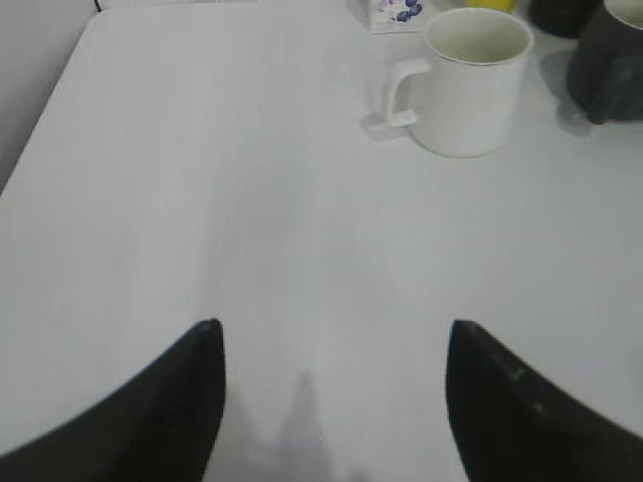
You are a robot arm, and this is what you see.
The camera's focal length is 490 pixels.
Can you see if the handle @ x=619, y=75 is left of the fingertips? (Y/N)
N.
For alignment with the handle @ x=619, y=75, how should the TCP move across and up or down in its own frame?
Move the gripper 9.0 inches to the right and 1.6 inches up.
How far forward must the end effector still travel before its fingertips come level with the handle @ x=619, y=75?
12.0 inches ahead.
